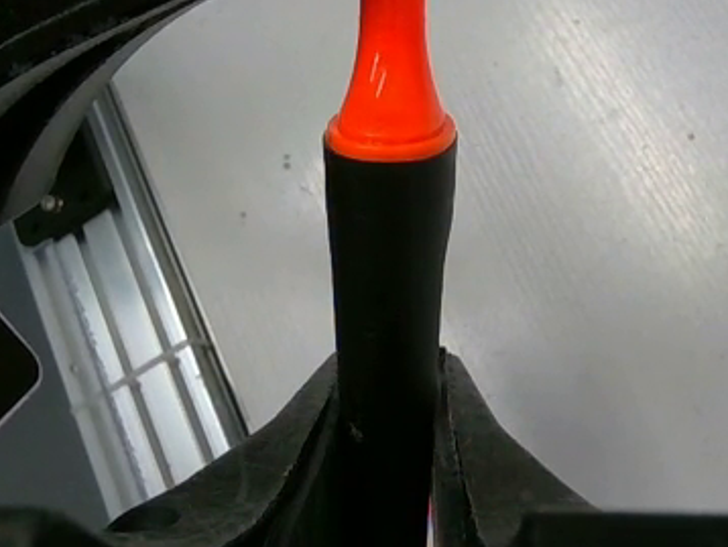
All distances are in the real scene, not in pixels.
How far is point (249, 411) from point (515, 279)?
168 mm
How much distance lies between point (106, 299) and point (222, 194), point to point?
98 mm
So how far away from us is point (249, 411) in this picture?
457 mm
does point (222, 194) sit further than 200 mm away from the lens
yes
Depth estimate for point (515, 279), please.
411 mm
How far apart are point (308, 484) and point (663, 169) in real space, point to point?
350 mm
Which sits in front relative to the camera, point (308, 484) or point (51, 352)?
point (308, 484)
